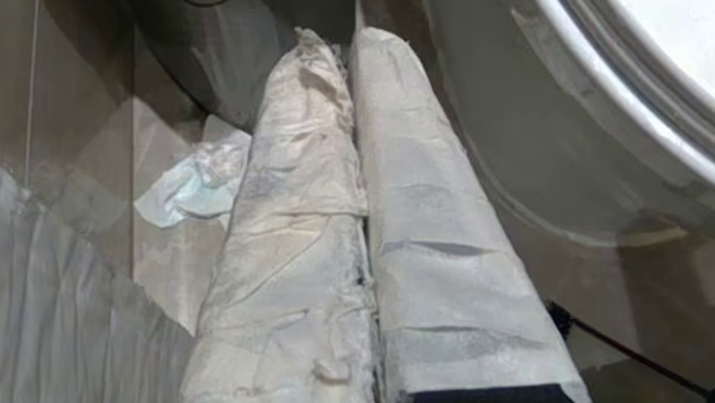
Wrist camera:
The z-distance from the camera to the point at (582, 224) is 32 inches.
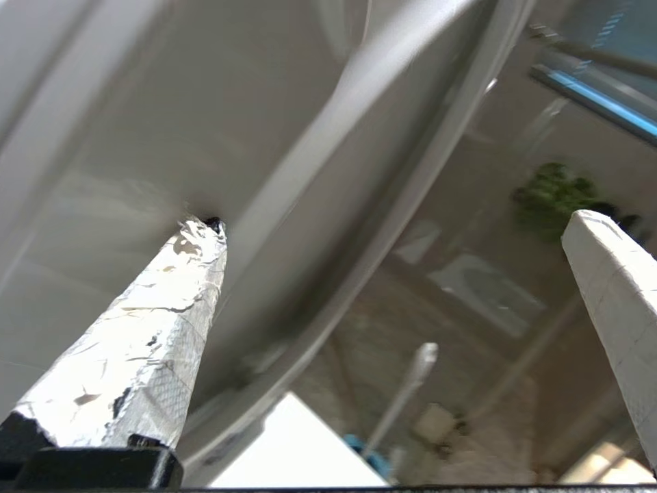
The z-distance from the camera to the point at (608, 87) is 53 inches.
